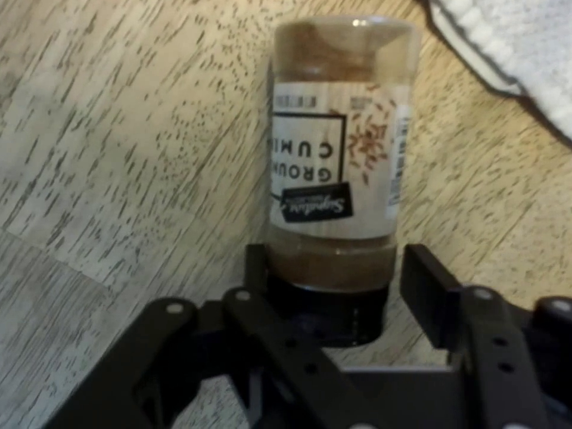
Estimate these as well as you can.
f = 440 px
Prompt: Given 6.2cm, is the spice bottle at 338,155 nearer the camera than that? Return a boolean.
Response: False

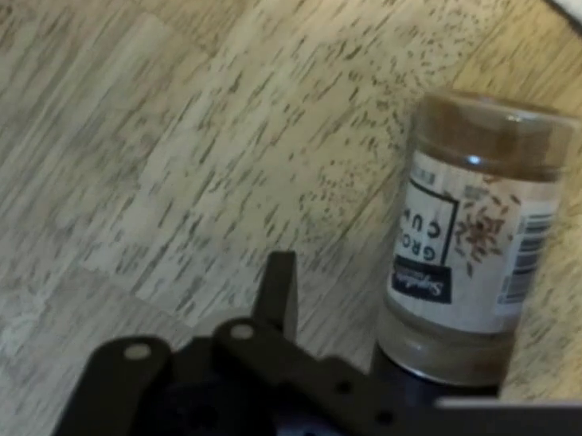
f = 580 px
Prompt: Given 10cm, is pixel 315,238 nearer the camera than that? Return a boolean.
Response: False

